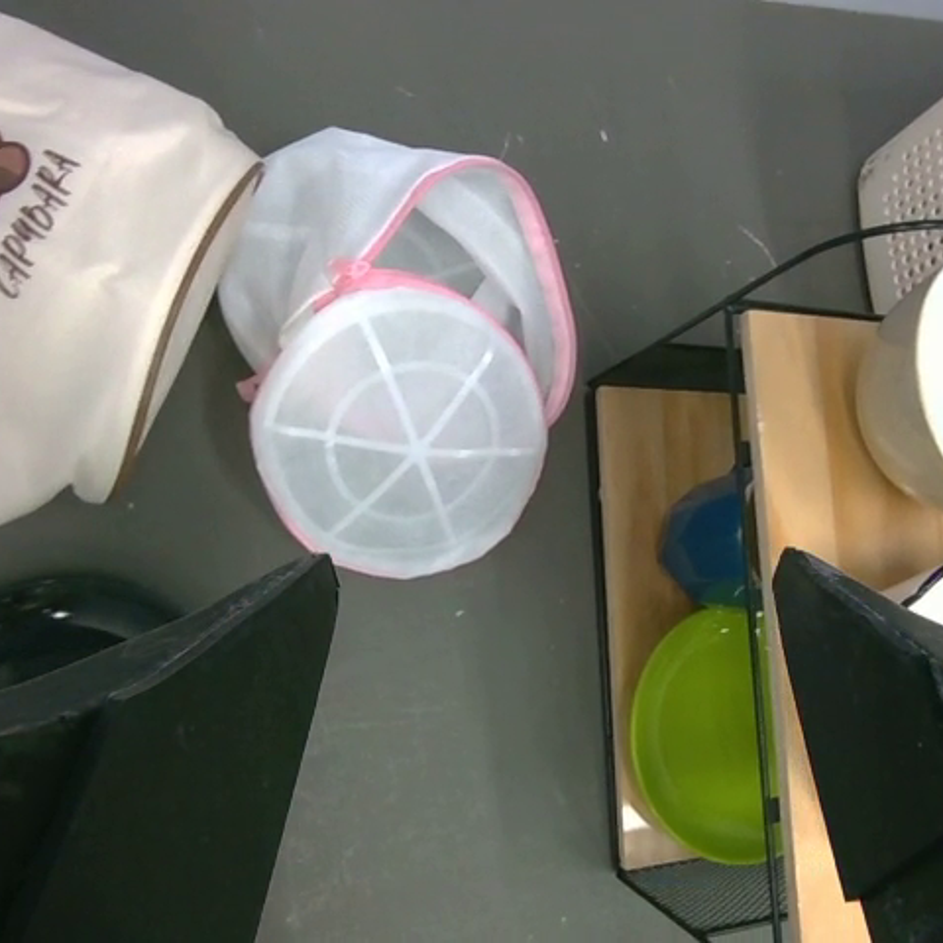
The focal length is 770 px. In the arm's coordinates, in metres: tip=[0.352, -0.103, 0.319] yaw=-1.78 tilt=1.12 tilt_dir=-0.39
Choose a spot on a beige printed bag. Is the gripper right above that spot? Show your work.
Beige printed bag: pixel (46, 276)
Where the gripper would land: (370, 617)
Error right in the picture ≈ -0.134 m
Error up in the picture ≈ 0.111 m
Picture right, in the arm's axes = (cos(yaw), sin(yaw)) = (cos(-1.78), sin(-1.78)) = (-0.208, -0.978)
Picture up, in the arm's axes = (-sin(yaw), cos(yaw)) = (0.978, -0.208)
Move = error right × picture right + error up × picture up = -0.134 × (-0.208, -0.978) + 0.111 × (0.978, -0.208) = (0.136, 0.108) m
Goal = tip + move = (0.352, -0.103) + (0.136, 0.108) = (0.488, 0.005) m
Distance to move = √(0.136² + 0.108²) = 0.174 m
Lined up (within 0.02 m)? 0.174 ≥ 0.02, so no
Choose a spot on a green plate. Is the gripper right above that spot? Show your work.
Green plate: pixel (704, 737)
Where the gripper would land: (370, 617)
Error right in the picture ≈ 0.197 m
Error up in the picture ≈ -0.069 m
Picture right, in the arm's axes = (cos(yaw), sin(yaw)) = (cos(-1.78), sin(-1.78)) = (-0.208, -0.978)
Picture up, in the arm's axes = (-sin(yaw), cos(yaw)) = (0.978, -0.208)
Move = error right × picture right + error up × picture up = 0.197 × (-0.208, -0.978) + (-0.069) × (0.978, -0.208) = (-0.108, -0.178) m
Goal = tip + move = (0.352, -0.103) + (-0.108, -0.178) = (0.244, -0.281) m
Distance to move = √((-0.108)² + (-0.178)²) = 0.208 m
Lined up (within 0.02 m)? 0.208 ≥ 0.02, so no
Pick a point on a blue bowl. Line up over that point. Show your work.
Blue bowl: pixel (710, 543)
Where the gripper would land: (370, 617)
Error right in the picture ≈ 0.164 m
Error up in the picture ≈ 0.038 m
Picture right, in the arm's axes = (cos(yaw), sin(yaw)) = (cos(-1.78), sin(-1.78)) = (-0.208, -0.978)
Picture up, in the arm's axes = (-sin(yaw), cos(yaw)) = (0.978, -0.208)
Move = error right × picture right + error up × picture up = 0.164 × (-0.208, -0.978) + 0.038 × (0.978, -0.208) = (0.003, -0.168) m
Goal = tip + move = (0.352, -0.103) + (0.003, -0.168) = (0.355, -0.271) m
Distance to move = √(0.003² + (-0.168)²) = 0.168 m
Lined up already (within 0.02 m)? 0.168 ≥ 0.02, so no
